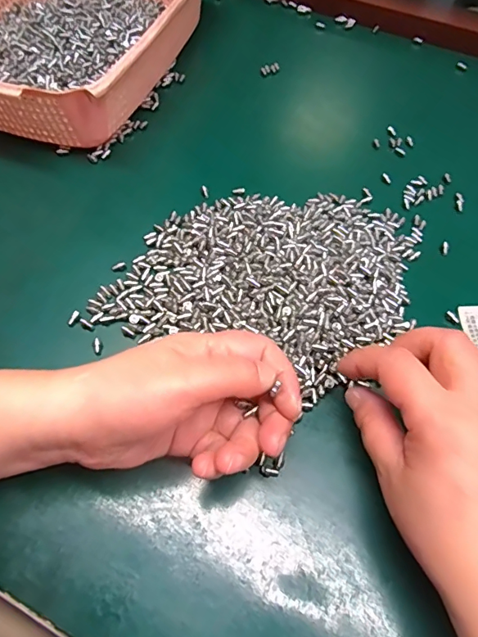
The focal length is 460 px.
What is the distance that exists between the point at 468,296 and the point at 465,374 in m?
0.13

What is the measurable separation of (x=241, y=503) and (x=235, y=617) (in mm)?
52

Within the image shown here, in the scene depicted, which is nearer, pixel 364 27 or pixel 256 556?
pixel 256 556

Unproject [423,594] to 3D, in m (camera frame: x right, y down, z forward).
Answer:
(0.094, 0.139, 0.240)

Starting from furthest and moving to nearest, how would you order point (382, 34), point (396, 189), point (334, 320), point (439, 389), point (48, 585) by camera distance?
point (382, 34) → point (396, 189) → point (334, 320) → point (48, 585) → point (439, 389)

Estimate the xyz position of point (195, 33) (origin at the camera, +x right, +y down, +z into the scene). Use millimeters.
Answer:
(-48, -312, 486)

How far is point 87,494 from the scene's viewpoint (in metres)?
0.26

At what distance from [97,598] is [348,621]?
0.13 metres

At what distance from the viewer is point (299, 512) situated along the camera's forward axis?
0.26m

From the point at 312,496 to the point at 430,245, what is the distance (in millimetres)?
211

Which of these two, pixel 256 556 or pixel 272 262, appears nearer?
pixel 256 556

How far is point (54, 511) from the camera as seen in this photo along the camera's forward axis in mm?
259

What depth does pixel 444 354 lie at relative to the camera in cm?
23.0

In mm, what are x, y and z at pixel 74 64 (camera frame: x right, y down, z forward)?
(-152, -235, 414)

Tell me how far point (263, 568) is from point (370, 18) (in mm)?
560

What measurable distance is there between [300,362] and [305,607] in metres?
0.13

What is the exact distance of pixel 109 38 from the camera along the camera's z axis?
17.09 inches

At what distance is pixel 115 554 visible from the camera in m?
0.25

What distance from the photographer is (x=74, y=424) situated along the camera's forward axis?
0.702 ft

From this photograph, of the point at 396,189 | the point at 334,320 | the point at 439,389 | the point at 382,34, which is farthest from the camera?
the point at 382,34

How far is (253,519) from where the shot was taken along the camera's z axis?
26.0cm

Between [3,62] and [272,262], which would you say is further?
[3,62]

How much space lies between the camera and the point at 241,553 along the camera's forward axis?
252 millimetres
